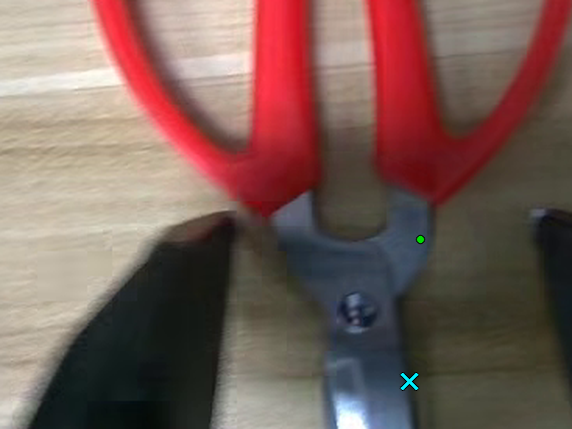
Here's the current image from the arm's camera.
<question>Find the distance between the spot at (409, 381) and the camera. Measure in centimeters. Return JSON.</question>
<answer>{"value_cm": 10.1}</answer>
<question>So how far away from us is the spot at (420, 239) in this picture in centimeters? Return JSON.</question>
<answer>{"value_cm": 10.4}</answer>
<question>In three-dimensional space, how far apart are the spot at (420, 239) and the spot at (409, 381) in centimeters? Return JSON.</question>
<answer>{"value_cm": 2.3}</answer>
